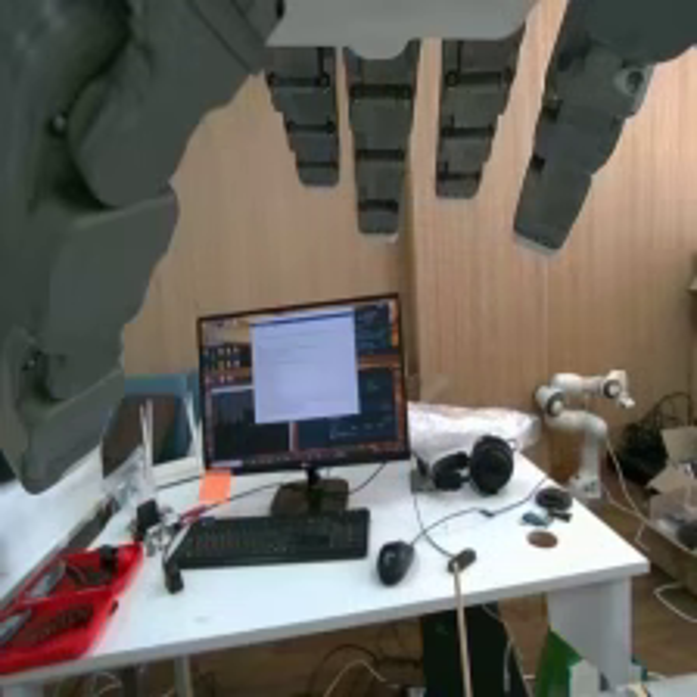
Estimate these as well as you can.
Tell me how far into the scene the spot at (x=555, y=284) sits, measured from the camera. Tell me briefly.

Maybe 2.68 m.

Find the depth of the spot at (x=667, y=639). Tell me briefly.

Roughly 1.65 m.

Depth estimate for the spot at (x=449, y=399), please. Answer in a sentence.

It's 2.54 m away.

